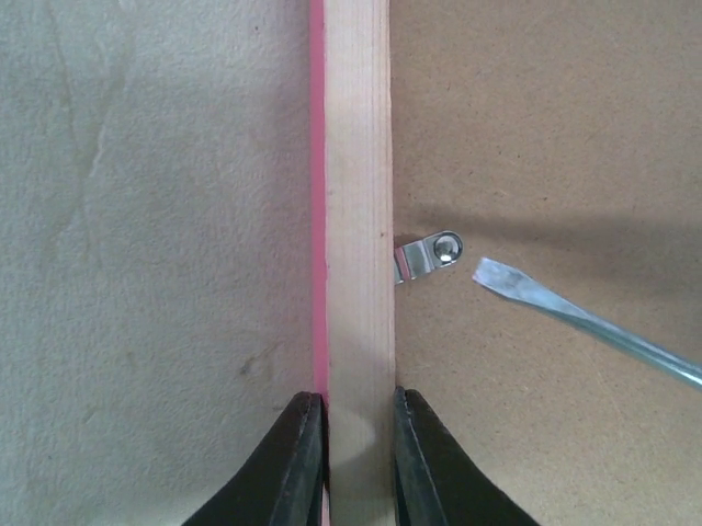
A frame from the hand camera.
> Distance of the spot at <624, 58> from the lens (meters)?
Looks like 0.112 meters.
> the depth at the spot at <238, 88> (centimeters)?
About 9.8 centimeters from the camera.
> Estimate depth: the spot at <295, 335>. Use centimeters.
Its depth is about 10.2 centimeters.
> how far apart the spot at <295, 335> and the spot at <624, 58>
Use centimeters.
Straight line: 11.2 centimeters.
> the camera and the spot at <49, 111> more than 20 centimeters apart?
no
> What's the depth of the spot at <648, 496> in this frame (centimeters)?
I'd say 11.6 centimeters.
